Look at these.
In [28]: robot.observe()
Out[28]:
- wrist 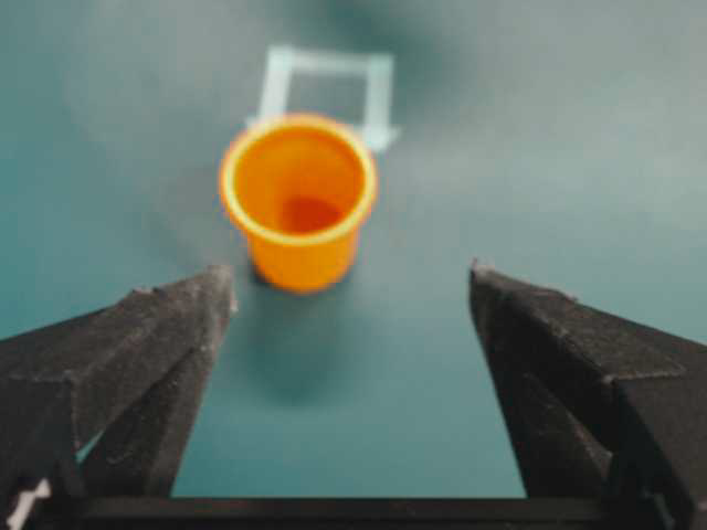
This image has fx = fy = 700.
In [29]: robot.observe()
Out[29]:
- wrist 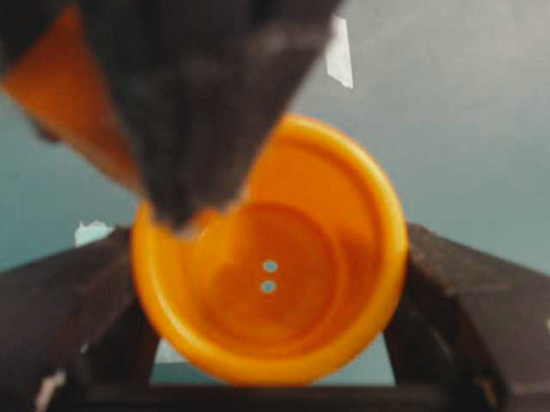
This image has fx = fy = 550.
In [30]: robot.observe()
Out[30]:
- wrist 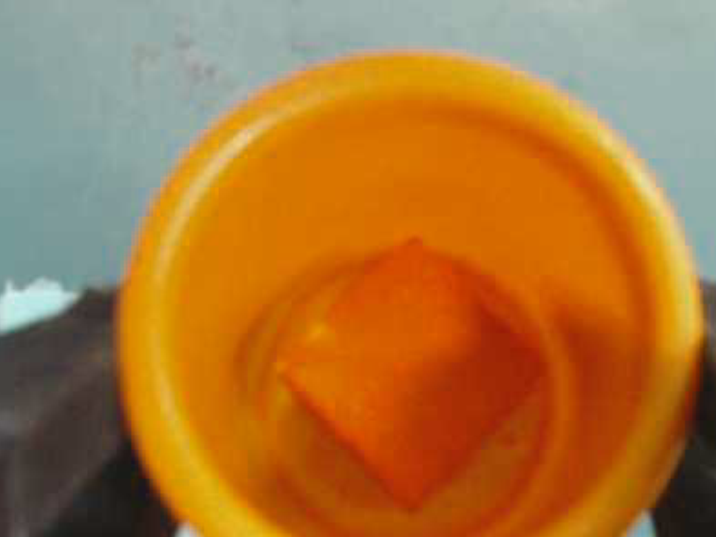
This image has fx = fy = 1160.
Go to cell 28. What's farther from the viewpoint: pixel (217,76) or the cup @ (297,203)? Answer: Pixel (217,76), by depth.
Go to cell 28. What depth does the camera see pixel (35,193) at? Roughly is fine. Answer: Somewhere near 0.33 meters.
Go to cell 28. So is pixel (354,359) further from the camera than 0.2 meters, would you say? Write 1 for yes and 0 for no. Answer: 1
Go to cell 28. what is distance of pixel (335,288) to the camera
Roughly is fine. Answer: Approximately 0.31 meters.
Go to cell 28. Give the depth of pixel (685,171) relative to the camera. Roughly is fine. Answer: Roughly 0.35 meters from the viewpoint.
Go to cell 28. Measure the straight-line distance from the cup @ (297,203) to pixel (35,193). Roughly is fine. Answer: roughly 0.12 meters
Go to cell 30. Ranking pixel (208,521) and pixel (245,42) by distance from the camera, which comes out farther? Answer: Probably pixel (245,42).
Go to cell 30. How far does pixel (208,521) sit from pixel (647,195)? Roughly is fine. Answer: That's roughly 0.05 meters.
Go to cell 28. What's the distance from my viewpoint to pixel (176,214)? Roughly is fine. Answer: That's 0.33 meters.
